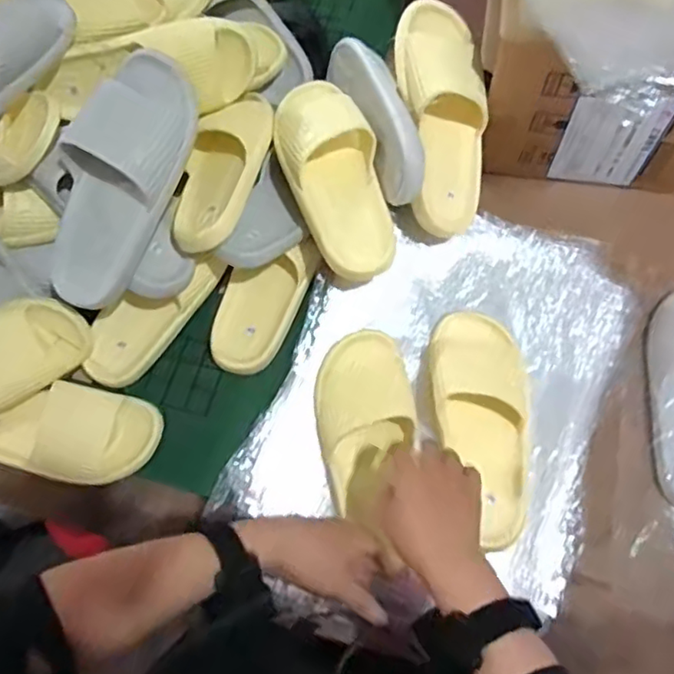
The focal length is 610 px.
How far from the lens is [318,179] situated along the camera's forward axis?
0.669m

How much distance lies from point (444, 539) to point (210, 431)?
1.084 feet

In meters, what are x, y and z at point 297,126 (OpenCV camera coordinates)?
(-0.044, -0.240, 0.670)

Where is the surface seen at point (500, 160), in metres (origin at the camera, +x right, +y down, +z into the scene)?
(0.210, -0.228, 0.763)

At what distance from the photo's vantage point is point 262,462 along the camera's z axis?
2.219 ft

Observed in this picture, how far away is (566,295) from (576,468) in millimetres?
189

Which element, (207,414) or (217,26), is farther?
(207,414)

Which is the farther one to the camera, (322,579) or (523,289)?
(523,289)

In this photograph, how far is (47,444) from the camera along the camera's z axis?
669mm

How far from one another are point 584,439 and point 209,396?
422mm

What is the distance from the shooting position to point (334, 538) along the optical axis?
1.852 ft

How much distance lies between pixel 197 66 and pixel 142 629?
0.557 meters

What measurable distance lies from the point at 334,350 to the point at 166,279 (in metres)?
0.202

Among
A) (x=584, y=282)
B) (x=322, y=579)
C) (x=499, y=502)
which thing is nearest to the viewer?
(x=322, y=579)

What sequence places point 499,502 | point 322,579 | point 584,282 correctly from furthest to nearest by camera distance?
point 584,282, point 499,502, point 322,579

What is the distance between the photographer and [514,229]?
2.498 ft

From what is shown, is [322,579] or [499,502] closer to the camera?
[322,579]

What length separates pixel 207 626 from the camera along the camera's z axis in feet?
1.599

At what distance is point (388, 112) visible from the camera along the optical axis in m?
0.649

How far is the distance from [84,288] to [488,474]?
0.455 m

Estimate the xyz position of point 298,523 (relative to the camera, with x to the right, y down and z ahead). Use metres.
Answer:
(-0.034, 0.164, 0.565)

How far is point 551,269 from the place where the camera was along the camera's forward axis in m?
0.713

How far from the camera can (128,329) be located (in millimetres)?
727
